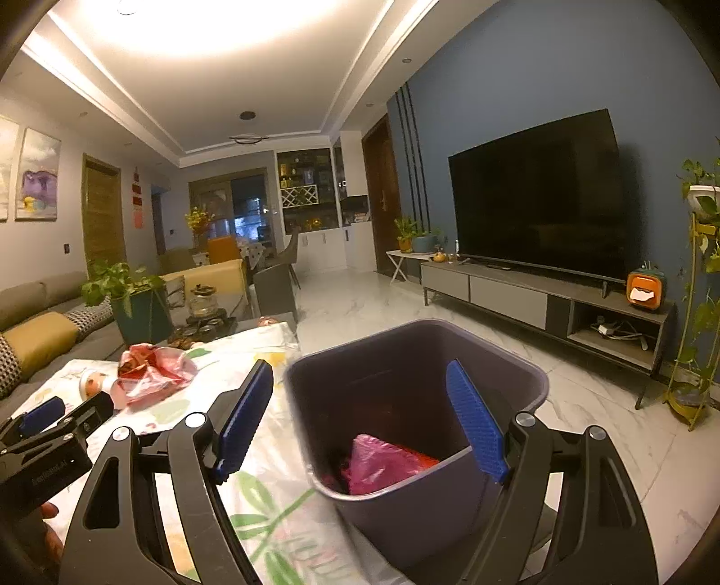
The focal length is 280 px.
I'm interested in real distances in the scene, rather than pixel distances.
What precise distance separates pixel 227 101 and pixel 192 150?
173.2 cm

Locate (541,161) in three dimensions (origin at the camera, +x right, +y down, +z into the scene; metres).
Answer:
(1.028, -0.753, 1.183)

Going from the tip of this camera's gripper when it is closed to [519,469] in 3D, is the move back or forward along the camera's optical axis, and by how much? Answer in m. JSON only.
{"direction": "back", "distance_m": 0.078}

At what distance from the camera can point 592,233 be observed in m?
0.99

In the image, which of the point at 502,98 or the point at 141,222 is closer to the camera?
the point at 502,98

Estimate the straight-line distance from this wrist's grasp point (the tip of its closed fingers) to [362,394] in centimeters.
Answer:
26.5

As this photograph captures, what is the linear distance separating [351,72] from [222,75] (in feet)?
4.69

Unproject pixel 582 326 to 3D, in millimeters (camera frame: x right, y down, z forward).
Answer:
(1076, 149, 1013)

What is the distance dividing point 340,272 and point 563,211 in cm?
387.3

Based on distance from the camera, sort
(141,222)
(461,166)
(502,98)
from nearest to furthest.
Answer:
(502,98) < (461,166) < (141,222)

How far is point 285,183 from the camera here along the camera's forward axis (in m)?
4.58

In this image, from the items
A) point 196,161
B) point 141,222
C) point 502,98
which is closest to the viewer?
point 502,98

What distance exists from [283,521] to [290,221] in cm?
494.7

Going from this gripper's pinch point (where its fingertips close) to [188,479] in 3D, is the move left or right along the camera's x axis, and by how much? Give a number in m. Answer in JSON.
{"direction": "left", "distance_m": 0.042}

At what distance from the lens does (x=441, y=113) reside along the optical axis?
81.82 inches

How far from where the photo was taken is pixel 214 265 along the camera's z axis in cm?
216.5

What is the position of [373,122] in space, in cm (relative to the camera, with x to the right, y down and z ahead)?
(22.8, -259.2, 358.4)

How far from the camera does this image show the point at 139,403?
1.010ft

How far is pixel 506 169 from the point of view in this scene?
1.47 metres

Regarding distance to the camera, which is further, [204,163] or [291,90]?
[204,163]

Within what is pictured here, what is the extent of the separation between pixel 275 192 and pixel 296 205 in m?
0.45

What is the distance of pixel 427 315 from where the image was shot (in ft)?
7.13

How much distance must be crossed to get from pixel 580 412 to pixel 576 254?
823mm

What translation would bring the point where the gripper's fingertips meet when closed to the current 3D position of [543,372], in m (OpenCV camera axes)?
(0.175, 0.037, 0.086)

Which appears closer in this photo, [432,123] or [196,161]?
[432,123]

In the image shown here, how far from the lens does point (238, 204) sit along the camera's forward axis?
176.56 inches

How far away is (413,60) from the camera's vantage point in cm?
197.2
